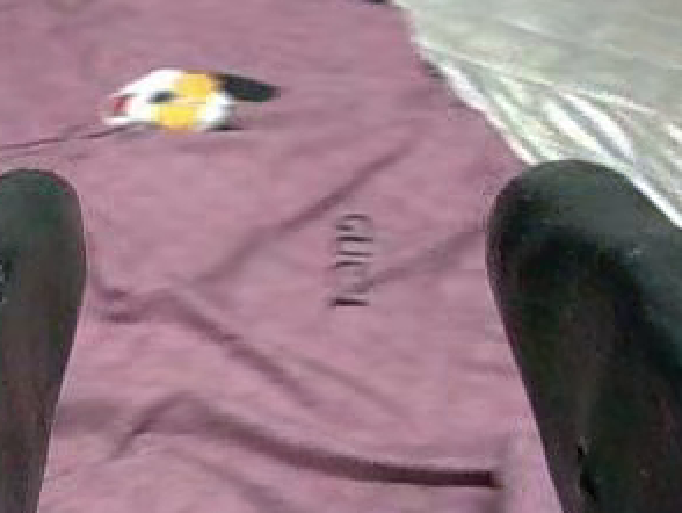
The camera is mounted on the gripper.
**Question:** What depth does the camera see pixel (643, 103) at? A rough figure will do. Don't use digits.
**Answer:** Eighty-five centimetres.

**Question:** distance from camera to pixel (300, 412)? A rough figure will do. Don't use digits.
**Answer:** Fifty-two centimetres.

**Question:** Taking depth into account, what's the distance between pixel (22, 472) and pixel (300, 412)? A rough figure will do. Don't use digits.
**Answer:** Forty-four centimetres.

